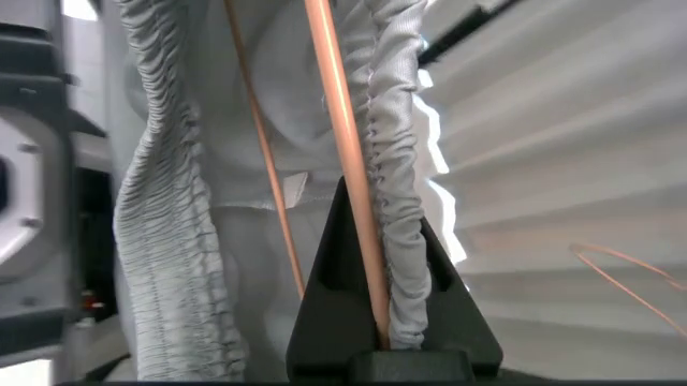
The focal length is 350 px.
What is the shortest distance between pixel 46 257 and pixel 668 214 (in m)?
1.27

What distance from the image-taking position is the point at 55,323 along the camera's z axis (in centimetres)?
26.8

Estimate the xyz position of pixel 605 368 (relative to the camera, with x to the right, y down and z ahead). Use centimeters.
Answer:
(79.9, 53.2, 102.8)

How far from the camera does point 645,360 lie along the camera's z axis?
94.5 centimetres

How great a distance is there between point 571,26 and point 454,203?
76.9 centimetres

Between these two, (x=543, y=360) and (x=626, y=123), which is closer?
(x=626, y=123)

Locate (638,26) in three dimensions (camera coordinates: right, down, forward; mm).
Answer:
(844, -468, 971)

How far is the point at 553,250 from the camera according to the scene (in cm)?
116.1

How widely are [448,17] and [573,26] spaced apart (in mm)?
545

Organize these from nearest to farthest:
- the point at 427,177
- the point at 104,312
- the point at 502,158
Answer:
1. the point at 104,312
2. the point at 502,158
3. the point at 427,177

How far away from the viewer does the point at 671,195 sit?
0.90 metres

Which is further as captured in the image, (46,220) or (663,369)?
(663,369)

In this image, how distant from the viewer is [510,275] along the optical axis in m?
1.26

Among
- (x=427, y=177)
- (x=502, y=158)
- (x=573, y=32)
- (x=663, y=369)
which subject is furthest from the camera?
(x=427, y=177)

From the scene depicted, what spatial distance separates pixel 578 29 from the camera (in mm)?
1108

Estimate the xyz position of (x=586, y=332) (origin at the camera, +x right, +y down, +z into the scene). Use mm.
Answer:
(765, 439, 1063)

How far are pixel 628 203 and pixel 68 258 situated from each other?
1.26m

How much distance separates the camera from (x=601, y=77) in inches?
41.26

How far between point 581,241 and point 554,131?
374 mm

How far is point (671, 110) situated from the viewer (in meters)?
0.91

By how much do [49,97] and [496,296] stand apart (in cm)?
142.0

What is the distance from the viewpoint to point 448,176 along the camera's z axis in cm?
154.1

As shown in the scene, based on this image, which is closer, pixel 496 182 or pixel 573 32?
pixel 573 32
